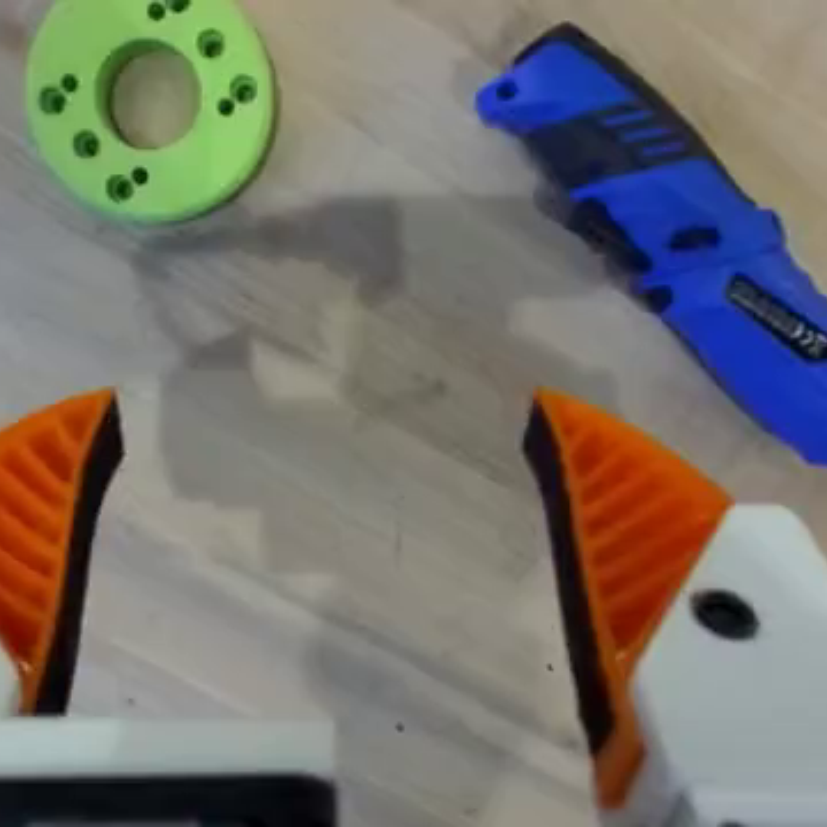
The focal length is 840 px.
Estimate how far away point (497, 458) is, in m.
0.353
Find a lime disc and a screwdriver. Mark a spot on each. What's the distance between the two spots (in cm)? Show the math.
Lime disc: pixel (152, 104), depth: about 32.1 cm
Screwdriver: pixel (683, 230), depth: about 30.1 cm
Offset in the image plane: about 20.1 cm
Depth offset = 32.1 - 30.1 = 2.0 cm
Distance = sqrt(offset in the image plane^2 + depth offset^2) = sqrt(20.1^2 + 2.0^2) = 20.2 cm
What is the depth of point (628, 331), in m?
0.345
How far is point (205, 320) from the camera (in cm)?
34.1
